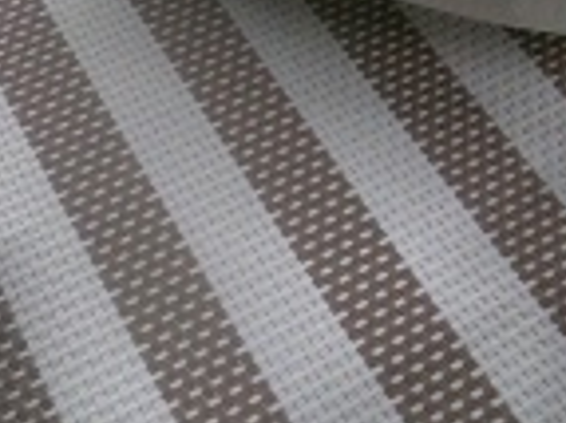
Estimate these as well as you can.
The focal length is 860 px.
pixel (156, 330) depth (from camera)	10 cm.
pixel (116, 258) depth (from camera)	11 cm.
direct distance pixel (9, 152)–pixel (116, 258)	2 cm.
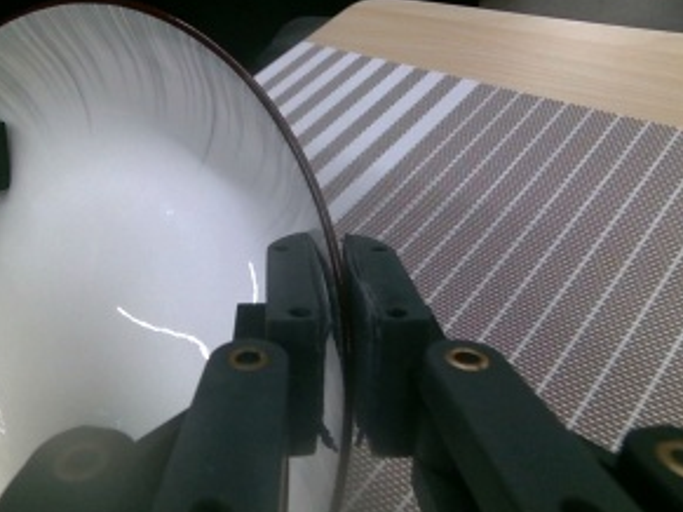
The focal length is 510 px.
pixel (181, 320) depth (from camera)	15 cm.
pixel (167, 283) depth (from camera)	15 cm.
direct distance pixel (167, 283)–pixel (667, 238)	19 cm.
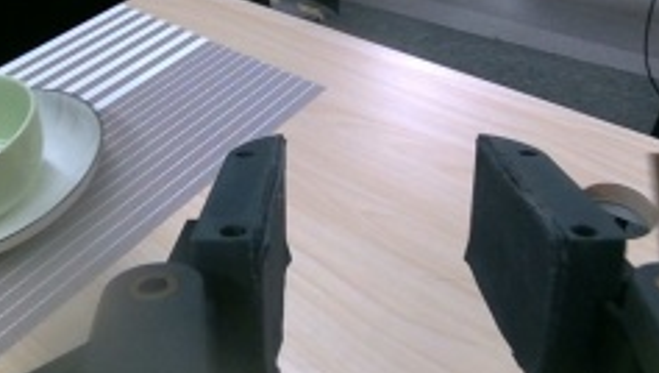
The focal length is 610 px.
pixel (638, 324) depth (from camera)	7 cm.
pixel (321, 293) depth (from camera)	37 cm.
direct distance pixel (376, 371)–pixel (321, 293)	6 cm.
